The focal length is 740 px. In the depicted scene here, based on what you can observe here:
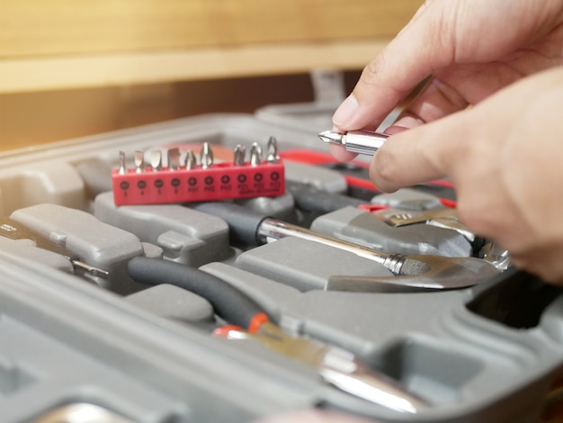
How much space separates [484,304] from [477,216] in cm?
6

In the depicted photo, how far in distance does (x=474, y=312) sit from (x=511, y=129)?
11 centimetres

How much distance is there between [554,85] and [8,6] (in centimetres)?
67

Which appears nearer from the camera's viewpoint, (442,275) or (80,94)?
(442,275)

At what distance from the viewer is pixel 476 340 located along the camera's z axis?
0.37 metres

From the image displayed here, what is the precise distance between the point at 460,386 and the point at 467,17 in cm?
29

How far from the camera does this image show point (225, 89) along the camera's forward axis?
1188 millimetres

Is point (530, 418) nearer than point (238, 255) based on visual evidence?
Yes

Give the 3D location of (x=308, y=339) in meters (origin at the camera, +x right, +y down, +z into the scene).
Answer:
(0.01, 0.06, 0.37)

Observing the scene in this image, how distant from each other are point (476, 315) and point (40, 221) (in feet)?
1.04

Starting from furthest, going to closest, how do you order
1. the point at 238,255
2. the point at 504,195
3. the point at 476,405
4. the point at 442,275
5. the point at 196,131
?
the point at 196,131 > the point at 238,255 > the point at 442,275 > the point at 504,195 > the point at 476,405

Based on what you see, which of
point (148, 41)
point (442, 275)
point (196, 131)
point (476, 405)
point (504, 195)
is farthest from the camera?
point (148, 41)

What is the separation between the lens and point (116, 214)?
58 centimetres

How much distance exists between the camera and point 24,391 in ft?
1.12

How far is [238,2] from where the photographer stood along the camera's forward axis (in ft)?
3.34

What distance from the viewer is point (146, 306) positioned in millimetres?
413

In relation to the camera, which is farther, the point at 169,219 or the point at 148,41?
the point at 148,41

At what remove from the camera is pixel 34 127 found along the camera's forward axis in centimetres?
98

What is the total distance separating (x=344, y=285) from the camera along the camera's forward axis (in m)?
0.44

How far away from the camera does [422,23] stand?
1.81 feet

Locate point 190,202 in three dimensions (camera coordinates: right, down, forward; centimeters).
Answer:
(-7, -1, 60)

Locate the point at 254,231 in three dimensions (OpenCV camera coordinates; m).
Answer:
(-0.02, 0.02, 0.56)

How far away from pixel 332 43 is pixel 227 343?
834 mm
